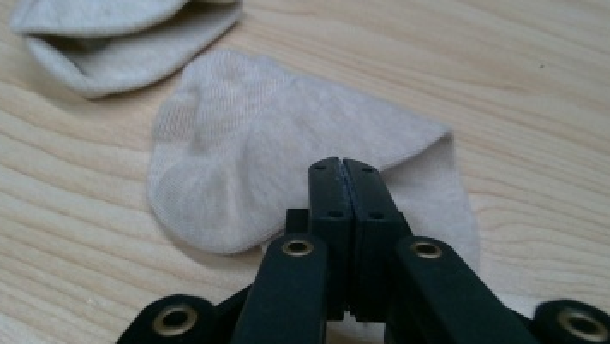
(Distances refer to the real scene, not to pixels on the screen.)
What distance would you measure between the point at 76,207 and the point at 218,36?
0.10 meters

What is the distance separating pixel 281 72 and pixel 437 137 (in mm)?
62

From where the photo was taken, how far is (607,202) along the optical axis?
0.480 feet

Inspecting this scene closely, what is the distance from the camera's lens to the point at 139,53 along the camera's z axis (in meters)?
0.16

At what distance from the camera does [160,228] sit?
0.13 m

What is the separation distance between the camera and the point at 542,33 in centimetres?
20.4

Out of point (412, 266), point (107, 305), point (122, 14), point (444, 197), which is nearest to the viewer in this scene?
point (412, 266)

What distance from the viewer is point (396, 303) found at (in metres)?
0.07

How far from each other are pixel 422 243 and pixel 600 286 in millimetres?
101

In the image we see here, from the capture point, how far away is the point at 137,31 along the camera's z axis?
0.16 metres

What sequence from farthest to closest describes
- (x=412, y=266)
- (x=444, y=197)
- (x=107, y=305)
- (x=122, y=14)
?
(x=122, y=14), (x=444, y=197), (x=107, y=305), (x=412, y=266)

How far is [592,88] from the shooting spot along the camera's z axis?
183 mm

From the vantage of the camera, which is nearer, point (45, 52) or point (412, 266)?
point (412, 266)

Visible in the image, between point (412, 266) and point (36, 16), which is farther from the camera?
point (36, 16)

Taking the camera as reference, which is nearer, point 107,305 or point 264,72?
point 107,305

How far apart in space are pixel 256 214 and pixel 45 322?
0.228ft

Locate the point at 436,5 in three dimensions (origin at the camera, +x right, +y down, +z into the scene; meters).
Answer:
(0.074, -0.094, 0.211)

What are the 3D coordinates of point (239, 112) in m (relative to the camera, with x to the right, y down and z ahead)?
(-0.024, -0.022, 0.137)

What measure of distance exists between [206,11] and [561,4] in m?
0.21

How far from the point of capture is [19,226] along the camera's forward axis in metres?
0.12

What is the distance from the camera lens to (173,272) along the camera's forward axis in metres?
0.12

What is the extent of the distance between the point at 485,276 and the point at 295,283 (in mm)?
93

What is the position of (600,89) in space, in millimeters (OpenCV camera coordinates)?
(147, -41, 183)
